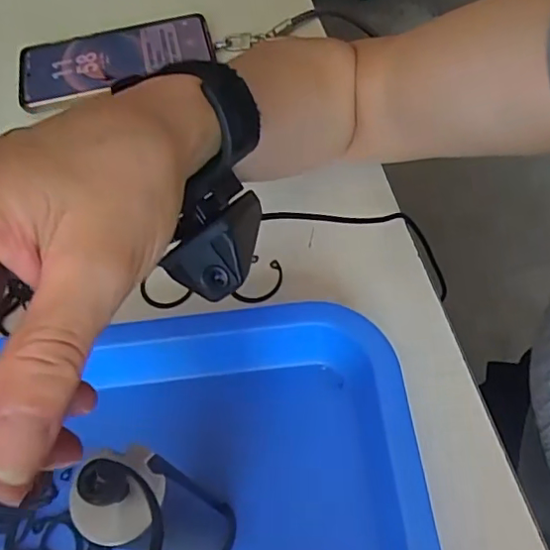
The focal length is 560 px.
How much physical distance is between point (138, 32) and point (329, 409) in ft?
1.197

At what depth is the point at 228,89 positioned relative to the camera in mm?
219

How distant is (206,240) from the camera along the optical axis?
0.718 feet

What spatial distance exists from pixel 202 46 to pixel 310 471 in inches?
14.08

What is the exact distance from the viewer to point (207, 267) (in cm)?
22.2

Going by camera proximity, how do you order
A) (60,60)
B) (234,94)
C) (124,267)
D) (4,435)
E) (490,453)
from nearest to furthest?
(4,435) < (124,267) < (234,94) < (490,453) < (60,60)

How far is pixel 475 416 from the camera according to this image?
30.4 cm

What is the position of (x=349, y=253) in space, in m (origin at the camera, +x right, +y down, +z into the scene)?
(0.049, -0.015, 0.369)

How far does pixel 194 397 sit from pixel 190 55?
12.02 inches

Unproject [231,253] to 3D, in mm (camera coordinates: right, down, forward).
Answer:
(-17, -9, 221)

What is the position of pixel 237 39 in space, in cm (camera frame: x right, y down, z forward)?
(-3.3, -20.5, 48.3)

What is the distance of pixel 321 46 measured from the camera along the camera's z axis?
12.84 inches

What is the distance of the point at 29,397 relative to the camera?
133mm

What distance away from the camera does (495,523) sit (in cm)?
27.8

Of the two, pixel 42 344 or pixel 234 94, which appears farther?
pixel 234 94

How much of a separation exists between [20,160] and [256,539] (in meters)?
0.228

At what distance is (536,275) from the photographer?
1206 mm

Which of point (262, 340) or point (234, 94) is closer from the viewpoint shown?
point (234, 94)

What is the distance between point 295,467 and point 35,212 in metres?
0.213

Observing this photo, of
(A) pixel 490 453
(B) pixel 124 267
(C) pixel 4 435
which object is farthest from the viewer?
(A) pixel 490 453

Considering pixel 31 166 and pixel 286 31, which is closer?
pixel 31 166

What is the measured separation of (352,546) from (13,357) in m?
0.216

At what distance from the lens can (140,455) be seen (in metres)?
0.186
